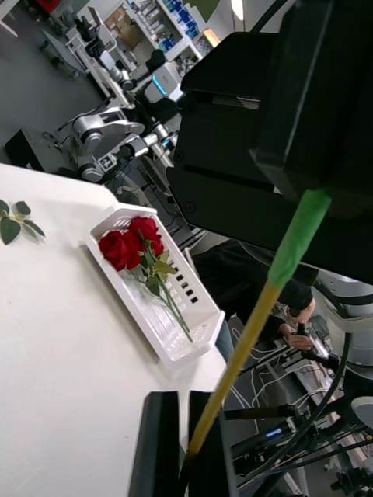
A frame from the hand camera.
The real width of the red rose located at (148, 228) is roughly 7.2 cm.
